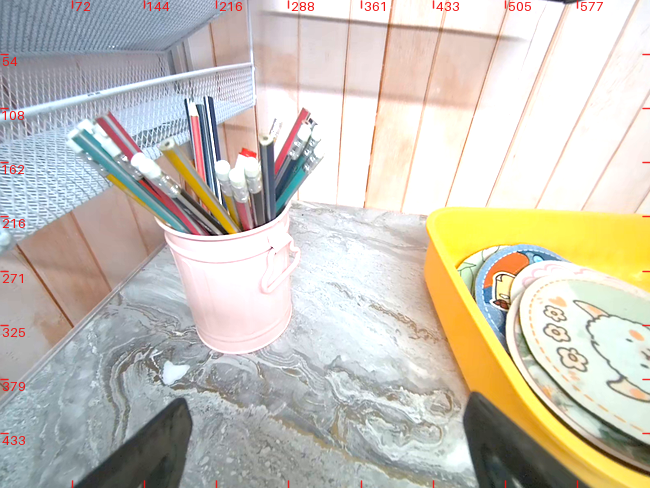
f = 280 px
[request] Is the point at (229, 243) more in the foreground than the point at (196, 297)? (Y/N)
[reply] Y
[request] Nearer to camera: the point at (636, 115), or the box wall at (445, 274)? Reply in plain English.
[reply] Of the point at (636, 115) and the box wall at (445, 274), nearest the camera position is the box wall at (445, 274).
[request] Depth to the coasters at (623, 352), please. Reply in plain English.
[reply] The estimated depth of the coasters at (623, 352) from the camera is 217mm.
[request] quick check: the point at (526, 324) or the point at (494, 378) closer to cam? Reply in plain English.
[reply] Out of the point at (526, 324) and the point at (494, 378), closest to the camera is the point at (494, 378).
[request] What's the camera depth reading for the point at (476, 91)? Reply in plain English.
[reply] Seen from the camera, the point at (476, 91) lies at a depth of 380mm.
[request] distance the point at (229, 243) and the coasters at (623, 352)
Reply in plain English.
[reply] In the real scene, the point at (229, 243) and the coasters at (623, 352) are separated by 314mm, point to point.
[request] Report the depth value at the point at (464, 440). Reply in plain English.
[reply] The z-distance from the camera to the point at (464, 440) is 188mm.
